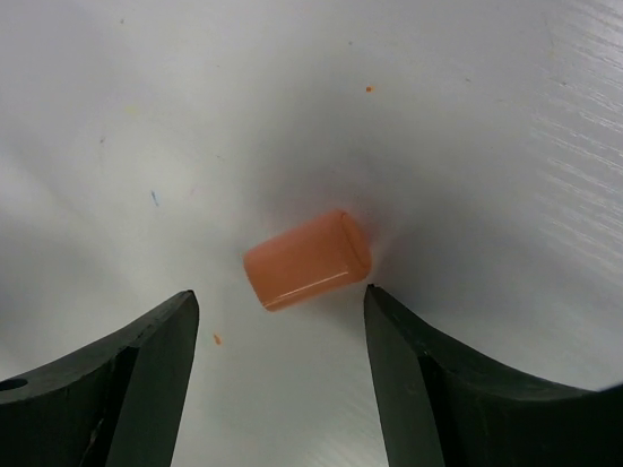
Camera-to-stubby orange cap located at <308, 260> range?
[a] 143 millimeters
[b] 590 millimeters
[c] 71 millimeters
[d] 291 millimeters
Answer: a
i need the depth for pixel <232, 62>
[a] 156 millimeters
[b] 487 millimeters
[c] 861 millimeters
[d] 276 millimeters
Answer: a
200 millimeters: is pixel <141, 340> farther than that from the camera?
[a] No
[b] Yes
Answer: a
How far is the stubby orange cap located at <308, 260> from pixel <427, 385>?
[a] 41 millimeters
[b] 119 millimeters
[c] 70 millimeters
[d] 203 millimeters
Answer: c
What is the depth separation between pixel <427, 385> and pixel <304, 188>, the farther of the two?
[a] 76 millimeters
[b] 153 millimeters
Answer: a
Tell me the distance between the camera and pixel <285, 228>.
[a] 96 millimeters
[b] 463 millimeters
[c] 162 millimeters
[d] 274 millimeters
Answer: c
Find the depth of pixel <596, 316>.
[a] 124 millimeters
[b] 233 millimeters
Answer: a
